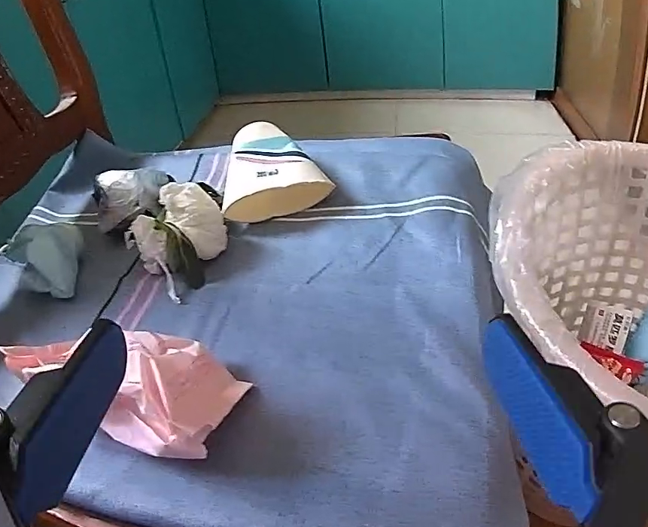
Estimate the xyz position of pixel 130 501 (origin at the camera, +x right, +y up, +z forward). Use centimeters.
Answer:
(-9.4, -12.4, 19.8)

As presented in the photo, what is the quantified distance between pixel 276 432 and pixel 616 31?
1255 millimetres

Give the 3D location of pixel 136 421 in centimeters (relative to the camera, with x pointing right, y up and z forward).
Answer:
(-8.4, -7.5, 19.3)

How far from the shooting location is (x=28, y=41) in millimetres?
692

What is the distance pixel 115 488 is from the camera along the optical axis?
20.4 centimetres

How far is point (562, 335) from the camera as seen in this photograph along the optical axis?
0.204 m

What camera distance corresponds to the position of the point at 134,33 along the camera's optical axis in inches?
41.74

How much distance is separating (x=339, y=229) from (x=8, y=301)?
29.2 centimetres

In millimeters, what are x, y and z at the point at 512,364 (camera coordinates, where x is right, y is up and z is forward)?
(45, -25, 103)

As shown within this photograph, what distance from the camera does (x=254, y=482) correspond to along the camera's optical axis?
210mm

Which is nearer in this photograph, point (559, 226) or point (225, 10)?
point (559, 226)

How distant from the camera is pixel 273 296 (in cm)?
31.7

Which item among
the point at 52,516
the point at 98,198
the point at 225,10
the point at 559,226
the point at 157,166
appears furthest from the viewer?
the point at 225,10

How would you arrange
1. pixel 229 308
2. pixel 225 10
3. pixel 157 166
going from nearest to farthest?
pixel 229 308 < pixel 157 166 < pixel 225 10

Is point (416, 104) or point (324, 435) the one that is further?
point (416, 104)

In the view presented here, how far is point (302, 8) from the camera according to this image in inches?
55.65

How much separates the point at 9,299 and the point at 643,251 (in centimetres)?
57.1

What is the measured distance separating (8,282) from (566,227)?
1.611 ft

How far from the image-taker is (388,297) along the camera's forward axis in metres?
0.302

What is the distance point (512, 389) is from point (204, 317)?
0.241m

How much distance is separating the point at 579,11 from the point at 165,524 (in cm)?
158.1

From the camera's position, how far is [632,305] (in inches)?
15.35

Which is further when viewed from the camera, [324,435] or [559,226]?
[559,226]
